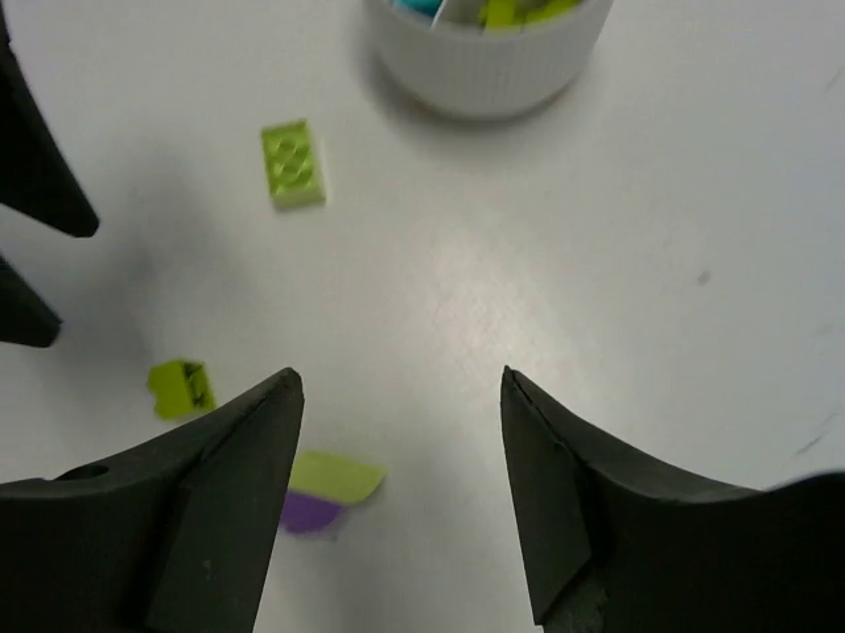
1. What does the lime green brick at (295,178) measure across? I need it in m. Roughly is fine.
~0.03 m
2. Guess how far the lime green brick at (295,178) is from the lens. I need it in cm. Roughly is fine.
~32 cm
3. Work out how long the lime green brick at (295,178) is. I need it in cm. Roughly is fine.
~5 cm
